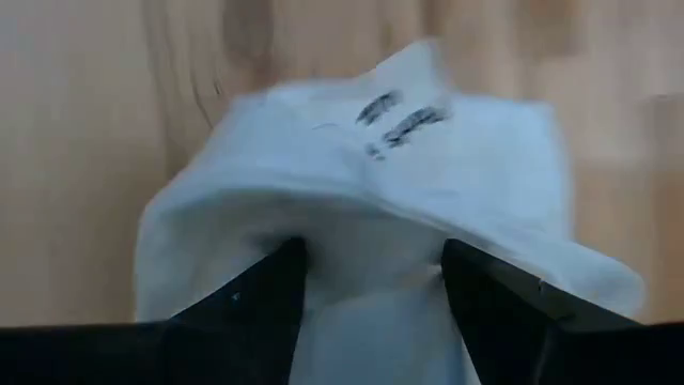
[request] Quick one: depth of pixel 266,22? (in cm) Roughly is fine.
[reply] 11
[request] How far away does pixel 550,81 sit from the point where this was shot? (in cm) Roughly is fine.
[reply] 16
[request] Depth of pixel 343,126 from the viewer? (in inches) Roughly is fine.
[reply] 4
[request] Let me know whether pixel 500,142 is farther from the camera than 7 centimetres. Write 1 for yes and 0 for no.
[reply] 1
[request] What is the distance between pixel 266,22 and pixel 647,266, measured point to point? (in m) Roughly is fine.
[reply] 0.22
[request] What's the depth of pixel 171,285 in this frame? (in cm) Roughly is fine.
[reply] 9
